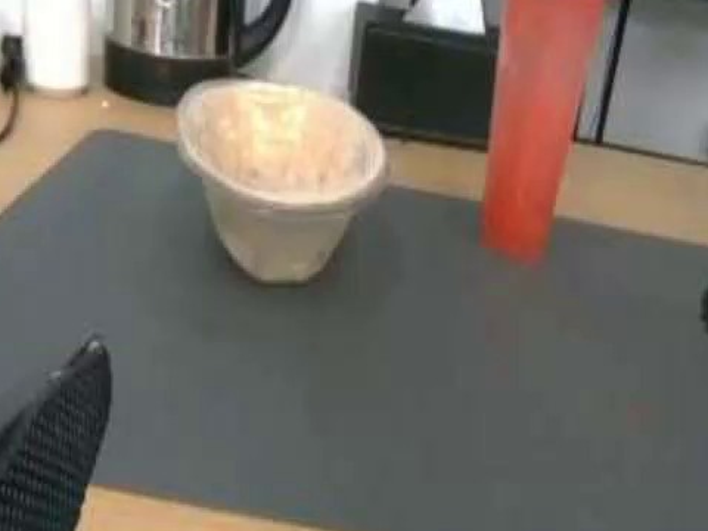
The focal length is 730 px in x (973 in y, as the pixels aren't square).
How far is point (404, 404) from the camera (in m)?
0.419
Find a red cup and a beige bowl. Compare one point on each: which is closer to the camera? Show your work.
Red cup: at (552, 21), depth: about 53.4 cm
Beige bowl: at (286, 158), depth: about 60.7 cm
Compare the depths: 53.4 < 60.7
Closer: red cup
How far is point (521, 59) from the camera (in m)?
0.554
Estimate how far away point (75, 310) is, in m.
0.444
